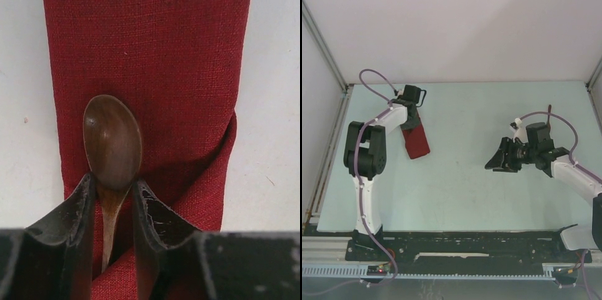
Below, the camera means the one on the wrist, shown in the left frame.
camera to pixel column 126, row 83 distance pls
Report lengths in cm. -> 12.3
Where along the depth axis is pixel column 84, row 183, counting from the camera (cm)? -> 12.6
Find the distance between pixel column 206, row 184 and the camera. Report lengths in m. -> 0.134
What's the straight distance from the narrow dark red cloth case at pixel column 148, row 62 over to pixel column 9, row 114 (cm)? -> 8.9
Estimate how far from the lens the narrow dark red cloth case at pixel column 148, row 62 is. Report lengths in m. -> 0.120
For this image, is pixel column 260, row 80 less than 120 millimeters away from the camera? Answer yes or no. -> No
